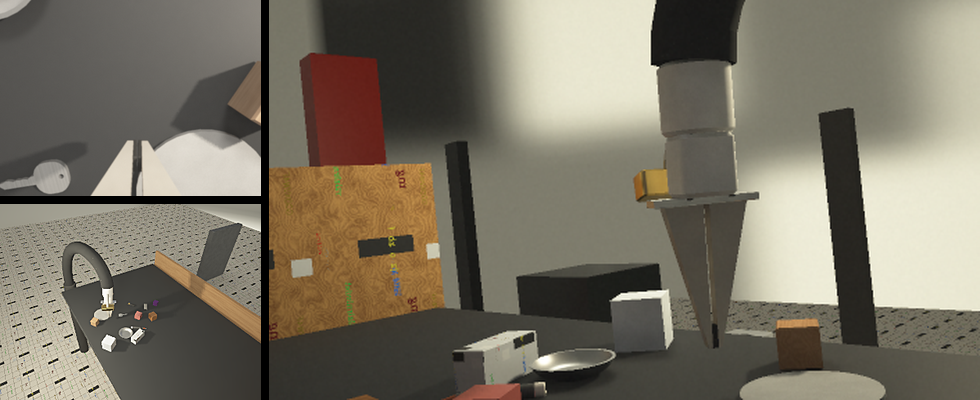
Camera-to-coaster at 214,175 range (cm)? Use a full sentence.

Relative to the camera, the coaster at 214,175 sits at a depth of 16 centimetres.

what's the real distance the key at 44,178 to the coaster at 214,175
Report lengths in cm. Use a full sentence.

As the crow flies, the key at 44,178 to the coaster at 214,175 is 13 centimetres.

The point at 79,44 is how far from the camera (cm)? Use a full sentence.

The estimated depth of the point at 79,44 from the camera is 15 centimetres.

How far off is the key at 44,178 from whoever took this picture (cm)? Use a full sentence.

The camera sees the key at 44,178 at a depth of 17 centimetres.

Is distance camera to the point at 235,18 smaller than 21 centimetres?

Yes.

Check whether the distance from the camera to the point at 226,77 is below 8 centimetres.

No.

